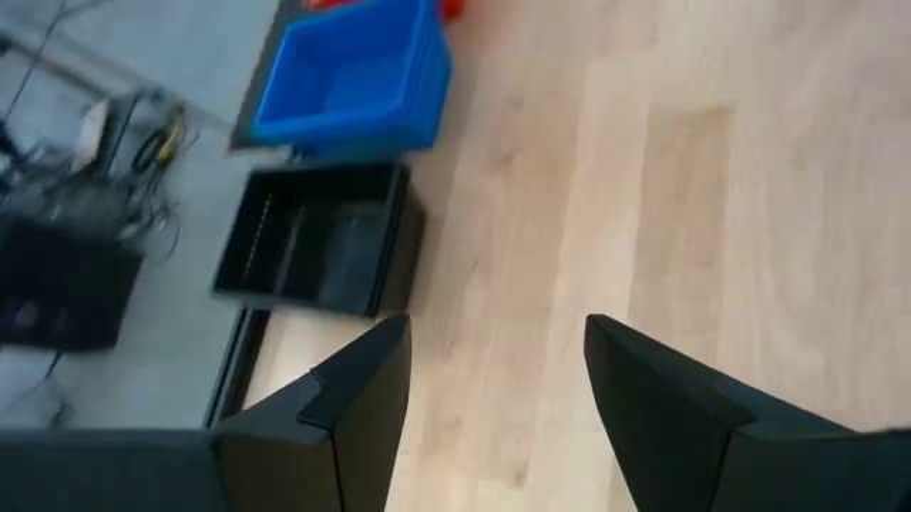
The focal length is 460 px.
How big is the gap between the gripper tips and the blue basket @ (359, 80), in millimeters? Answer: around 391 mm
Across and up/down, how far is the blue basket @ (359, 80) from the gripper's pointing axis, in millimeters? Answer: left: 106 mm, up: 67 mm
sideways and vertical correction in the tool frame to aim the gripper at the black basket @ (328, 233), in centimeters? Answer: left: 12.4 cm, down: 5.9 cm
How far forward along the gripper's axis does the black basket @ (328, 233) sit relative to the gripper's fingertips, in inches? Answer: around 11.2 in
